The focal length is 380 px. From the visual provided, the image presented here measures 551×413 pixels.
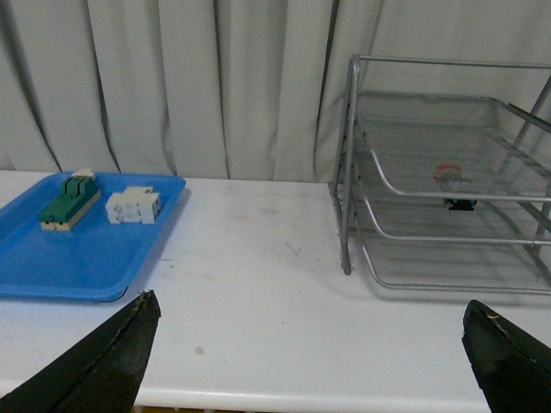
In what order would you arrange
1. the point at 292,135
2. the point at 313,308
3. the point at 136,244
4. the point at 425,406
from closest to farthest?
the point at 425,406, the point at 313,308, the point at 136,244, the point at 292,135

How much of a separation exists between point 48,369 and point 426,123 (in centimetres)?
71.3

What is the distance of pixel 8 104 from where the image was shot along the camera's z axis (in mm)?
673

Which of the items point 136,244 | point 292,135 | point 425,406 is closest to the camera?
point 425,406

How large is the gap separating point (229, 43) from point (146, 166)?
28.5 cm

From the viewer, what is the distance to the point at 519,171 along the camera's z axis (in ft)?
2.009

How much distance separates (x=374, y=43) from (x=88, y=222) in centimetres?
54.6

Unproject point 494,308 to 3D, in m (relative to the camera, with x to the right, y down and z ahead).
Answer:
(0.277, 0.129, 0.472)

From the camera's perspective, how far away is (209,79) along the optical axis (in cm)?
63.8

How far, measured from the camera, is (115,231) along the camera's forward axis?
0.592m

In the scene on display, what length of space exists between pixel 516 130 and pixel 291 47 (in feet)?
1.400

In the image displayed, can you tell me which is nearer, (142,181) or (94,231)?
(94,231)

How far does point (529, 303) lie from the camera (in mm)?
482

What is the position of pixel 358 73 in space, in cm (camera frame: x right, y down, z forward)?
(10.6, -17.0, 48.6)

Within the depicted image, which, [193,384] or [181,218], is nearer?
[193,384]

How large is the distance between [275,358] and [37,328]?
27.2 cm

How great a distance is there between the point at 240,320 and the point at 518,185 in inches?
19.34

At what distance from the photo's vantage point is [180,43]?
607 mm

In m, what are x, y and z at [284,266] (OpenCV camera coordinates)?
(0.013, 0.084, 0.528)

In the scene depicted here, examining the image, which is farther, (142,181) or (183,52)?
(142,181)

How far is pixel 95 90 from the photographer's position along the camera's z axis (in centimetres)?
66.1

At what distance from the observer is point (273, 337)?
0.418 meters

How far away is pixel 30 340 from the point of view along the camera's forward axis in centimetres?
40.2
